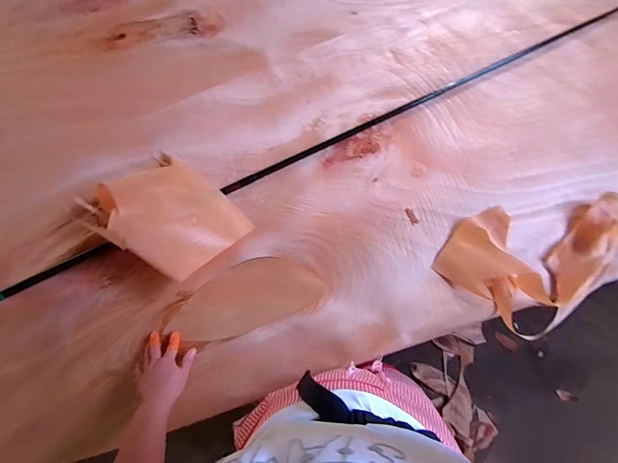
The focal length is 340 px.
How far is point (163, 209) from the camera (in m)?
0.668
